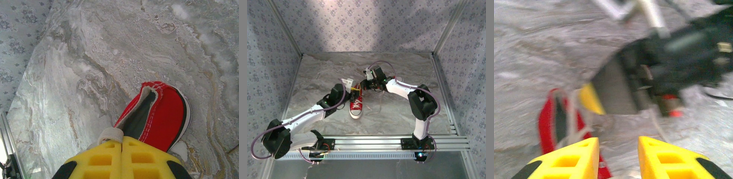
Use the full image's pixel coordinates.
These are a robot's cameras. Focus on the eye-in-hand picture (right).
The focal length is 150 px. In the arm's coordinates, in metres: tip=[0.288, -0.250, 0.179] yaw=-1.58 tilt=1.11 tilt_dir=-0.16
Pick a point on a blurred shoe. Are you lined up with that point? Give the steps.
Blurred shoe: at (546, 123)
Where the gripper would land if lowered vertically: (586, 174)
Offset right in the picture: about -0.066 m
Offset up in the picture: about 0.052 m
Picture right, in the arm's axes = (cos(yaw), sin(yaw)) = (cos(-1.58), sin(-1.58)) = (-0.009, -1.000)
Picture up, in the arm's axes = (-sin(yaw), cos(yaw)) = (1.000, -0.009)
Move = offset right * picture right + offset up * picture up = -0.066 * (-0.009, -1.000) + 0.052 * (1.000, -0.009) = (0.053, 0.066) m
New position = tip + move = (0.288, -0.250) + (0.053, 0.066) = (0.341, -0.184) m
Distance to move = sqrt(0.053^2 + 0.066^2) = 0.085 m
Lined up (within 0.02 m)? 0.085 >= 0.02, so no
